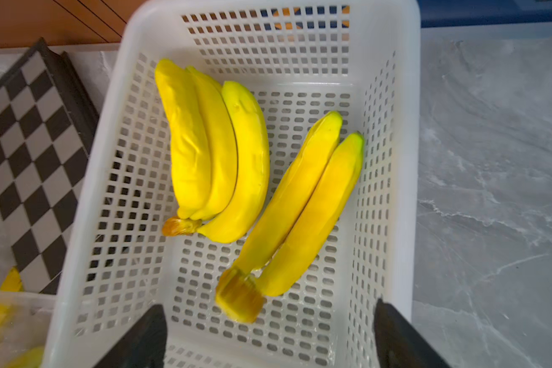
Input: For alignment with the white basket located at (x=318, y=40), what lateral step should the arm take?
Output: Roughly 1.7 in to the right for the white basket located at (x=318, y=40).
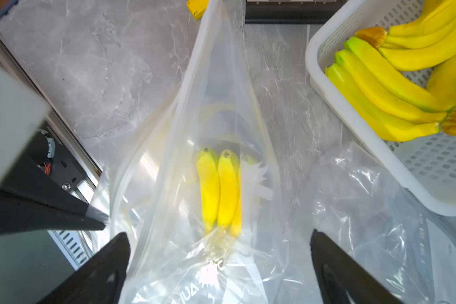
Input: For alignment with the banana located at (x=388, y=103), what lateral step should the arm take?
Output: Roughly 10.0 in to the right for the banana located at (x=388, y=103).
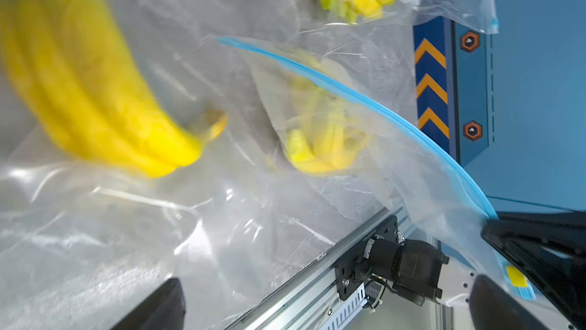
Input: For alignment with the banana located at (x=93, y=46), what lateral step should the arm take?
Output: Roughly 6.0 in to the left for the banana located at (x=93, y=46).
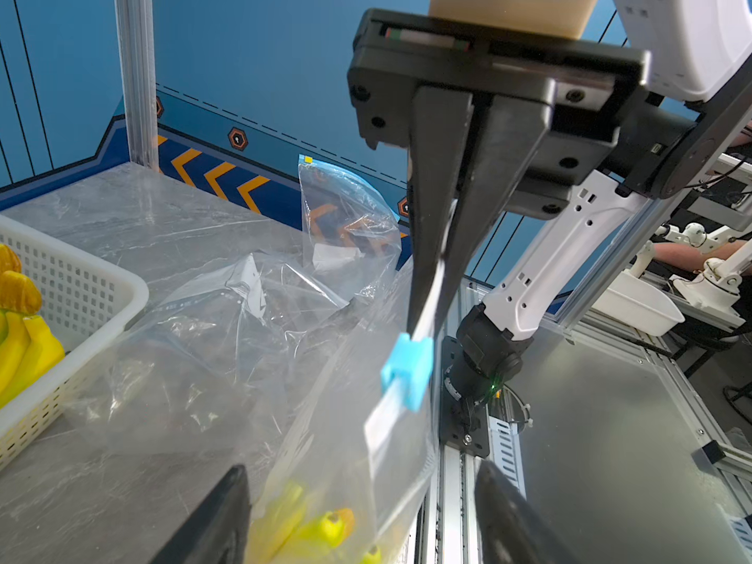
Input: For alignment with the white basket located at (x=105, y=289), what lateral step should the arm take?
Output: Roughly 11.5 in to the left for the white basket located at (x=105, y=289).
